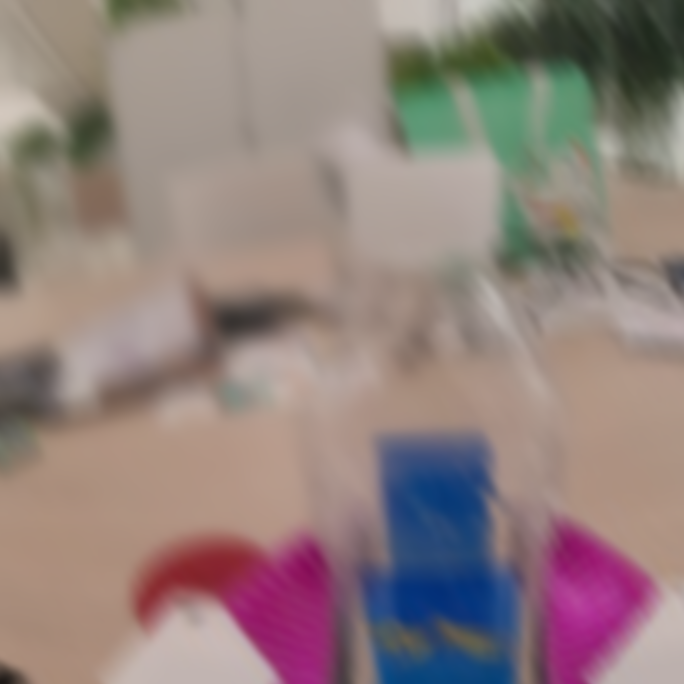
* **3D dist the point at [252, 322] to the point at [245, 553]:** 0.38 m
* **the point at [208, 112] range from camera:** 2.88 m
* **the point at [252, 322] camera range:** 0.65 m
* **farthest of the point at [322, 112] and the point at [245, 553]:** The point at [322, 112]
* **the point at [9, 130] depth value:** 4.83 m
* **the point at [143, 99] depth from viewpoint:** 2.83 m
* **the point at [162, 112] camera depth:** 2.86 m
